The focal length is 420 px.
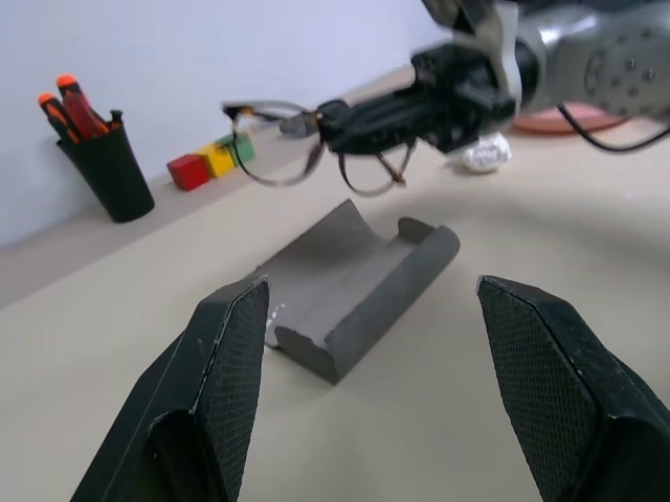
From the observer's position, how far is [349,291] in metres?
0.328

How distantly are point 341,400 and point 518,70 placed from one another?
0.231m

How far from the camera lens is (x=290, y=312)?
0.322 m

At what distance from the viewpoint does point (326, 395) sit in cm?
25.2

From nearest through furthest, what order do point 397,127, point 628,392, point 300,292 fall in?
point 628,392, point 397,127, point 300,292

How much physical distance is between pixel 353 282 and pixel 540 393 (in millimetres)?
264

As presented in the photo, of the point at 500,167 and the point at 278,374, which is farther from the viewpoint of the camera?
the point at 500,167

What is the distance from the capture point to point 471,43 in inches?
9.96

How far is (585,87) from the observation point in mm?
262

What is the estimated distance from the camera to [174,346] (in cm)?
7.0

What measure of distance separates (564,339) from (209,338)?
0.059 m

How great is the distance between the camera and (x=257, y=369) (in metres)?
0.089

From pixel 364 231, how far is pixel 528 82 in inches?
7.16

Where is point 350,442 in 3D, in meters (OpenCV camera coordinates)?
(0.009, 0.102, 0.222)

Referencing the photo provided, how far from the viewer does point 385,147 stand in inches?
9.97

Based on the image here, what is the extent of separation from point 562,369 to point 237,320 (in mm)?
57

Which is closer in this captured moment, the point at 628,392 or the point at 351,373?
the point at 628,392

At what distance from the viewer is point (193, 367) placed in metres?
0.064

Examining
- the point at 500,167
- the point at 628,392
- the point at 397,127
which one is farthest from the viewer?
the point at 500,167

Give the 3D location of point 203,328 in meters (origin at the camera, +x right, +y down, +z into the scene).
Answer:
(-0.023, 0.013, 0.071)

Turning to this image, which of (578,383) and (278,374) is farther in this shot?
(278,374)

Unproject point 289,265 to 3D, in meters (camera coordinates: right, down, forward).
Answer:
(-0.039, 0.009, 0.358)
